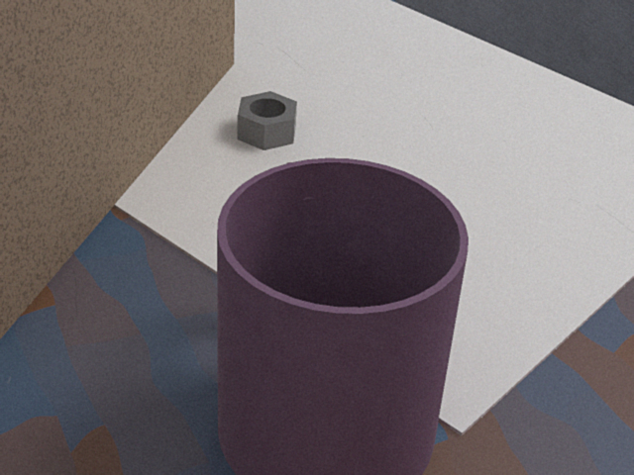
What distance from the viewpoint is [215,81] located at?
679 millimetres

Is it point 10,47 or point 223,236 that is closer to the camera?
point 223,236

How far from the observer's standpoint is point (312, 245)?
1.517 feet

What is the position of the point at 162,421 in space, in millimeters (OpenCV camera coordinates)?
(-65, 77, 470)

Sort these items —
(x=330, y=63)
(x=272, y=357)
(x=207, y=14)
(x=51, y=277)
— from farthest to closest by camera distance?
1. (x=330, y=63)
2. (x=207, y=14)
3. (x=51, y=277)
4. (x=272, y=357)

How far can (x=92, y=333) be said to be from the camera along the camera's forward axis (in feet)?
1.67

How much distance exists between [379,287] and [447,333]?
0.228ft

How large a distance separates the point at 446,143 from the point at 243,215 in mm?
245

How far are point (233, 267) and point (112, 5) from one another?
0.642 ft

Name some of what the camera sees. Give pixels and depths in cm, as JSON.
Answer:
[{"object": "mug", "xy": [330, 358], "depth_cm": 38.2}]

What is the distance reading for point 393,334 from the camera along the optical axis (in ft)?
1.25

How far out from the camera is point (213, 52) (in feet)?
2.18

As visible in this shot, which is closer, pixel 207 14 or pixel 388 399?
pixel 388 399

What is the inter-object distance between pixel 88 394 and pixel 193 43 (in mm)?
234

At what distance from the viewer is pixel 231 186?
601mm

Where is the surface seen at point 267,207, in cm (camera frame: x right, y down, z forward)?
(-1.9, -1.2, 43.8)

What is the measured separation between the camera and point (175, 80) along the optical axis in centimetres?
62.0

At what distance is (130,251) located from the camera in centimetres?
55.6
